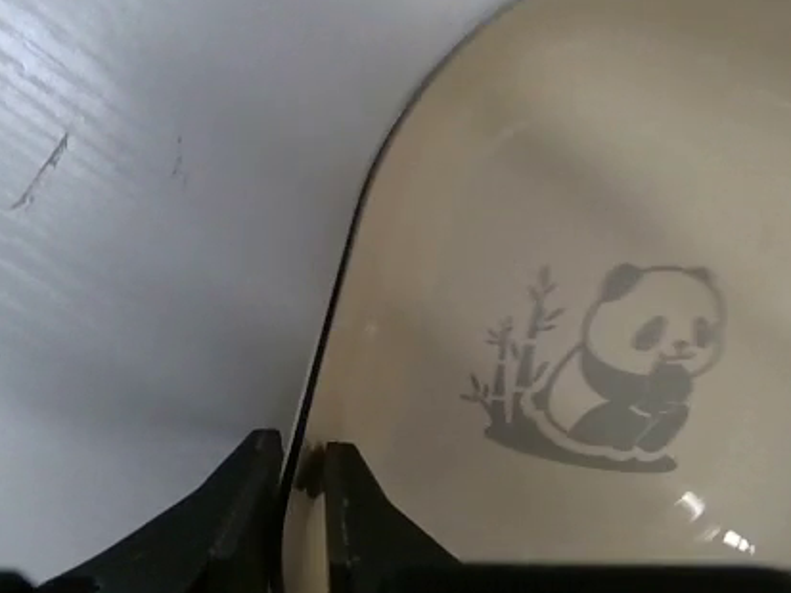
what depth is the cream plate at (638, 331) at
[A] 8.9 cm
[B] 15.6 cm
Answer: B
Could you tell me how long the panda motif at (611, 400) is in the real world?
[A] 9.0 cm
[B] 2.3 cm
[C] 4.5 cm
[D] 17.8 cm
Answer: C
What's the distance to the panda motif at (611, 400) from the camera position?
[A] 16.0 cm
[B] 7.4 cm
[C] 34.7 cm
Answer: A
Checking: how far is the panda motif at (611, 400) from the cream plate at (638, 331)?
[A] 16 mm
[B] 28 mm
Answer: A
